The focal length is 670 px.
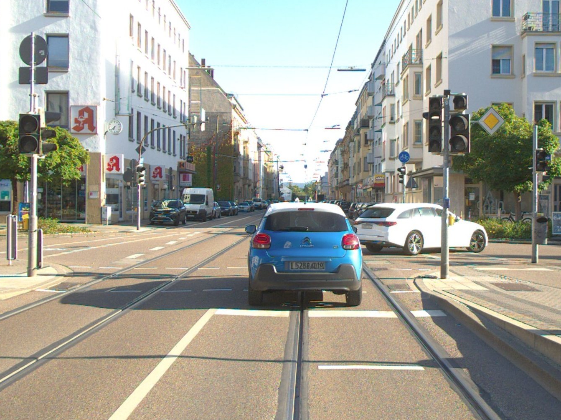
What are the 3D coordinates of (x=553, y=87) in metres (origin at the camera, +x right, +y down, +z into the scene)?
(15.63, -6.67, 37.53)

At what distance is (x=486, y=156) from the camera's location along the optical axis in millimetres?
28768

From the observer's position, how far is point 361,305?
964cm

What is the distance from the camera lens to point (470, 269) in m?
15.5

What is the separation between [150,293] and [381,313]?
13.9 feet

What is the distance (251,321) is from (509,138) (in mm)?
22308

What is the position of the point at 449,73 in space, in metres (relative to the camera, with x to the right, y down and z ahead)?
(9.85, -7.61, 38.58)

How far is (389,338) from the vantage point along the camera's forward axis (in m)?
7.58

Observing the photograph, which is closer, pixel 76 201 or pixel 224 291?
pixel 224 291

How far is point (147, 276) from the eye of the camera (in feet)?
45.9

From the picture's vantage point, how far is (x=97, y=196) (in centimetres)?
3952

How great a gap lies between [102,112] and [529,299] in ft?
110

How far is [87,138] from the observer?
1555 inches

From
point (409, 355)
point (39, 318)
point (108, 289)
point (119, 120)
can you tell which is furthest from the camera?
point (119, 120)

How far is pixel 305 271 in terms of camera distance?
30.5ft

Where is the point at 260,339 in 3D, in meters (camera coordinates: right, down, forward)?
(-0.21, 1.38, 7.58)

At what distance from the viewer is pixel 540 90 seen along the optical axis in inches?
1477

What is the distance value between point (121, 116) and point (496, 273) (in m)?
33.2

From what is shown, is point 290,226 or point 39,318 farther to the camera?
point 290,226

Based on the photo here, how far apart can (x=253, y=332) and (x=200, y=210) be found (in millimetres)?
43648

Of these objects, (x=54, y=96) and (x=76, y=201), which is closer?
(x=54, y=96)

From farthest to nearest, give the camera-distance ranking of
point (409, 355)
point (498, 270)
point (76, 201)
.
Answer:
point (76, 201), point (498, 270), point (409, 355)

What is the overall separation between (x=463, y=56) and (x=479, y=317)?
108 feet
